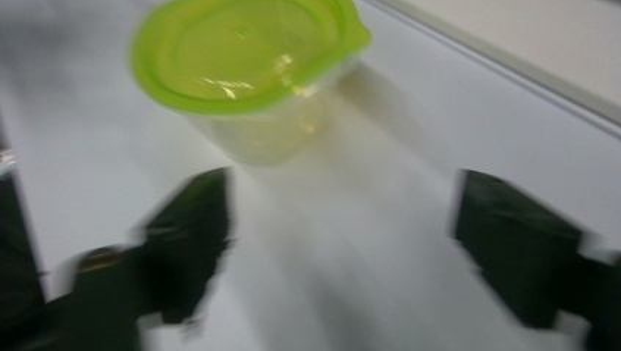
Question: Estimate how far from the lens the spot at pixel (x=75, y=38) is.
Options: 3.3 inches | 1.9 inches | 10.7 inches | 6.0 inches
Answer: 10.7 inches

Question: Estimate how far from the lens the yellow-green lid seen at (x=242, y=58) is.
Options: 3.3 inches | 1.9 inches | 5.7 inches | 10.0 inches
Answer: 5.7 inches

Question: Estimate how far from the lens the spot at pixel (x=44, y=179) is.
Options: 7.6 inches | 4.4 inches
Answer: 7.6 inches

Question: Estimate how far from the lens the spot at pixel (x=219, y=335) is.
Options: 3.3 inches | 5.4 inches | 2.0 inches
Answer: 5.4 inches

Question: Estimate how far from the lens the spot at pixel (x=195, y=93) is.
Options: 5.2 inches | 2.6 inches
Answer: 5.2 inches

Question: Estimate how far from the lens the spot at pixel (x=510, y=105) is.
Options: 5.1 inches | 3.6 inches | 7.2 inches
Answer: 7.2 inches

